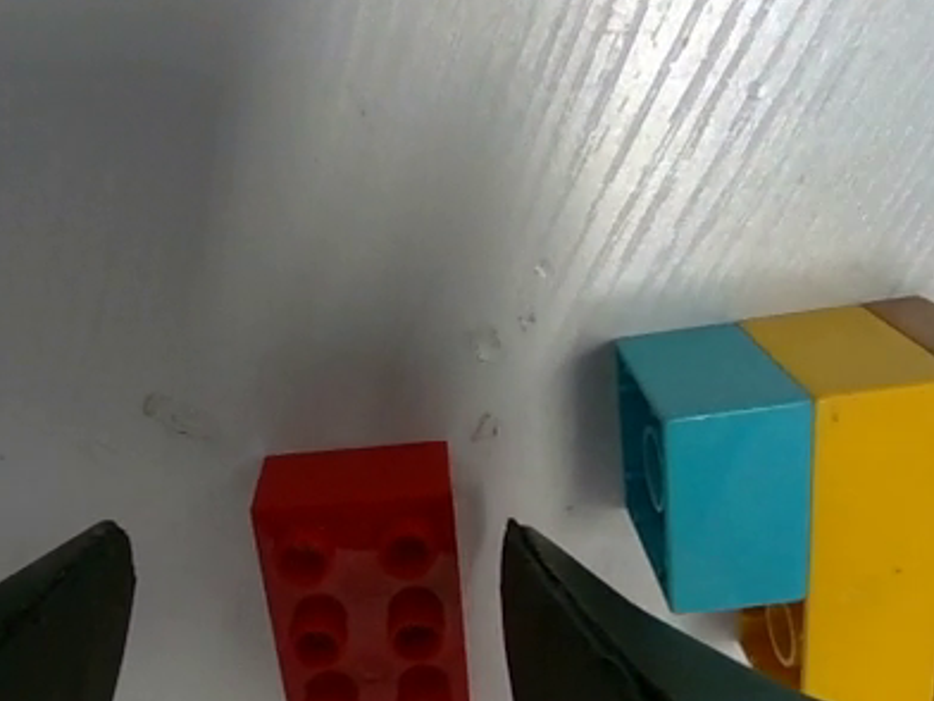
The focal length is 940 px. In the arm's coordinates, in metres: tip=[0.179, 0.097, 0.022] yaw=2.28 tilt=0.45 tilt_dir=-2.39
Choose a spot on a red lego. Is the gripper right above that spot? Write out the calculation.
Red lego: pixel (349, 523)
Spot straight below the gripper: (313, 539)
Error right in the image: about 0.006 m
Error up in the image: about 0.005 m
Image right, in the arm's axes = (cos(yaw), sin(yaw)) = (cos(2.28), sin(2.28)) = (-0.651, 0.759)
Image up, in the arm's axes = (-sin(yaw), cos(yaw)) = (-0.759, -0.651)
Move = error right * image right + error up * image up = 0.006 * (-0.651, 0.759) + 0.005 * (-0.759, -0.651) = (-0.008, 0.001) m
New position = tip + move = (0.179, 0.097) + (-0.008, 0.001) = (0.171, 0.098) m
Length of the move = sqrt((-0.008)^2 + 0.001^2) = 0.008 m
Lined up (within 0.02 m)? 0.008 < 0.02, so yes
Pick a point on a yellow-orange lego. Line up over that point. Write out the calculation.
Yellow-orange lego: pixel (889, 404)
Spot straight below the gripper: (313, 539)
Error right in the image: about 0.075 m
Error up in the image: about 0.032 m
Image right, in the arm's axes = (cos(yaw), sin(yaw)) = (cos(2.28), sin(2.28)) = (-0.651, 0.759)
Image up, in the arm's axes = (-sin(yaw), cos(yaw)) = (-0.759, -0.651)
Move = error right * image right + error up * image up = 0.075 * (-0.651, 0.759) + 0.032 * (-0.759, -0.651) = (-0.073, 0.036) m
New position = tip + move = (0.179, 0.097) + (-0.073, 0.036) = (0.106, 0.133) m
Length of the move = sqrt((-0.073)^2 + 0.036^2) = 0.081 m
Lined up before the move (within 0.02 m)? 0.081 >= 0.02, so no
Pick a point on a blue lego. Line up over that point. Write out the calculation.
Blue lego: pixel (715, 416)
Spot straight below the gripper: (313, 539)
Error right in the image: about 0.053 m
Error up in the image: about 0.030 m
Image right, in the arm's axes = (cos(yaw), sin(yaw)) = (cos(2.28), sin(2.28)) = (-0.651, 0.759)
Image up, in the arm's axes = (-sin(yaw), cos(yaw)) = (-0.759, -0.651)
Move = error right * image right + error up * image up = 0.053 * (-0.651, 0.759) + 0.030 * (-0.759, -0.651) = (-0.057, 0.021) m
New position = tip + move = (0.179, 0.097) + (-0.057, 0.021) = (0.122, 0.118) m
Length of the move = sqrt((-0.057)^2 + 0.021^2) = 0.061 m
Lined up before the move (within 0.02 m)? 0.061 >= 0.02, so no
